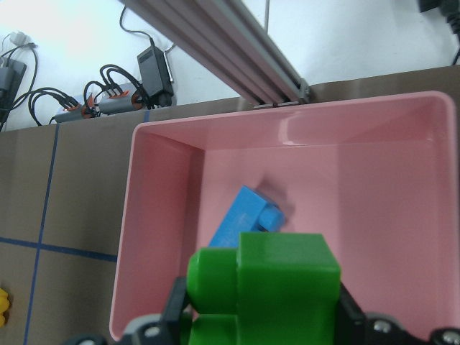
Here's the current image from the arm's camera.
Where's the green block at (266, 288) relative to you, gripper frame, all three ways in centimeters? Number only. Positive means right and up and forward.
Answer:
+0.0, +2.3, -4.4
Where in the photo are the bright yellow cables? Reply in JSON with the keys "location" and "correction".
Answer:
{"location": "upper left", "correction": "The cables there are black, not bright yellow."}
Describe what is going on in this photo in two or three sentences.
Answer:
A gripper at the bottom of the view is holding a green block above a pink bin, and a blue block lies inside the bin. The bin sits on a brown surface, with part of a yellow object at the left edge. Behind it are a metal beam, black cables and a white area.
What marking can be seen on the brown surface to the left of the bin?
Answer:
Dark blue crossing lines
